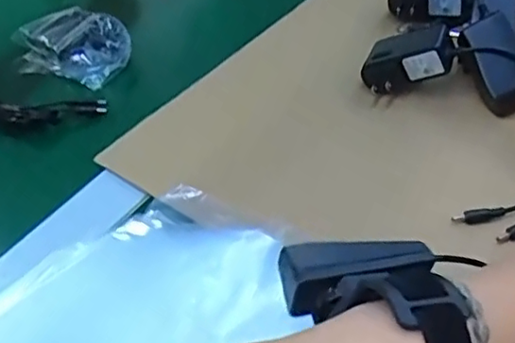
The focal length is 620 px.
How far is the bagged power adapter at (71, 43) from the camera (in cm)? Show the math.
Endpoints: (14, 33), (128, 61)
True size ≈ 11.7 cm
Size in pixels = √((128 − 14)² + (61 − 33)²) = 117 px
Depth = focal length × true size / size in pixels = 620 × 11.7 / 117 = 62.0 cm
